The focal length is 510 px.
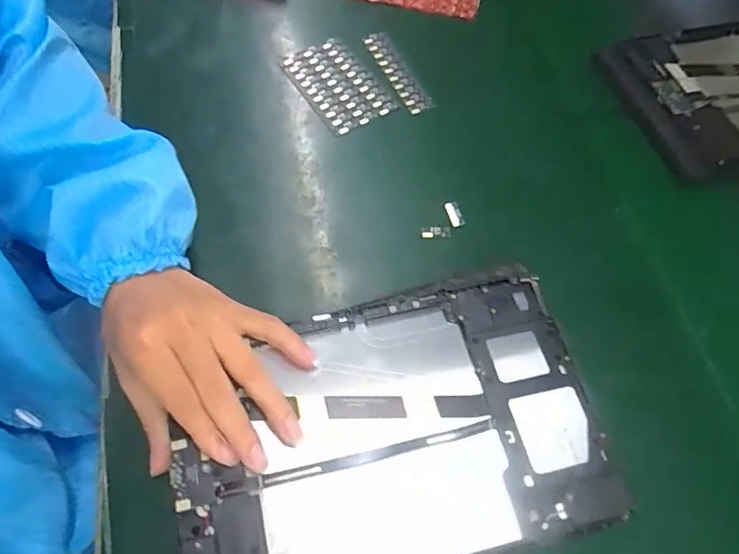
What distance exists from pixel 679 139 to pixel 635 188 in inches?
2.70

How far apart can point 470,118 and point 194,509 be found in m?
0.365

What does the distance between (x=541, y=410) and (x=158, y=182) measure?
264mm

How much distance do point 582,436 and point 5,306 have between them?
33.8 cm

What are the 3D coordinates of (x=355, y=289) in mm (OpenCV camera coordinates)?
(-11, 9, 365)

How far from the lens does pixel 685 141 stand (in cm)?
43.5

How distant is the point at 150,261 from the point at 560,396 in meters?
0.258

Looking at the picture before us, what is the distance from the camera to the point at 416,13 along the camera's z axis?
488 mm

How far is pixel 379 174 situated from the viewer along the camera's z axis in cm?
40.8

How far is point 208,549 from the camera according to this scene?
0.823 ft

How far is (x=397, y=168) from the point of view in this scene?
16.13 inches

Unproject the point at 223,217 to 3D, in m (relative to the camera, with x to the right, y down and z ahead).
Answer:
(-0.110, -0.045, 0.370)

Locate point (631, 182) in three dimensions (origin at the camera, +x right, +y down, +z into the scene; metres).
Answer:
(0.203, -0.074, 0.413)

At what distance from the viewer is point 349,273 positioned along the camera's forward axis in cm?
36.8

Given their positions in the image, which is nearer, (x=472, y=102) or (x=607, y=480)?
(x=607, y=480)

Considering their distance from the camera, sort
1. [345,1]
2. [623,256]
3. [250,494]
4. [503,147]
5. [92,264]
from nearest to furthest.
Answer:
[250,494], [92,264], [623,256], [503,147], [345,1]

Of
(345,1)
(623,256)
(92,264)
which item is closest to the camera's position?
(92,264)

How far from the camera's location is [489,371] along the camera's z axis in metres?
0.309

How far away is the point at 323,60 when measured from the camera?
447 mm

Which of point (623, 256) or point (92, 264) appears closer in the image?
point (92, 264)

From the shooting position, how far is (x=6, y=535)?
0.278 metres

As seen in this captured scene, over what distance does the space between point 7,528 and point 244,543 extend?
0.150 metres

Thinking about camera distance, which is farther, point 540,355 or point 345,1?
point 345,1
